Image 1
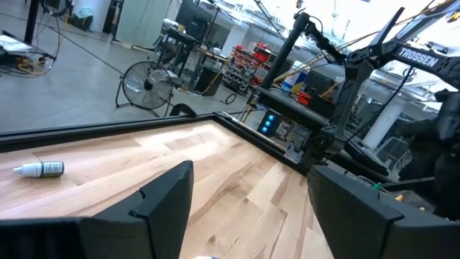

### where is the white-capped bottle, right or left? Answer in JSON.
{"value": "left"}

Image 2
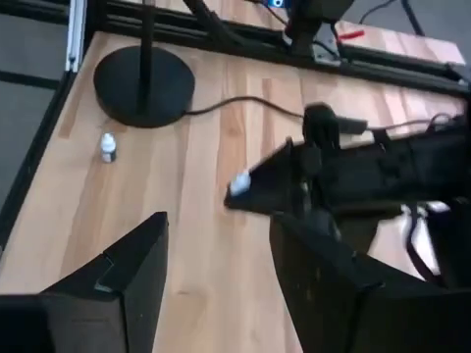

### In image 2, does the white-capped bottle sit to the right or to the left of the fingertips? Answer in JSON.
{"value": "left"}

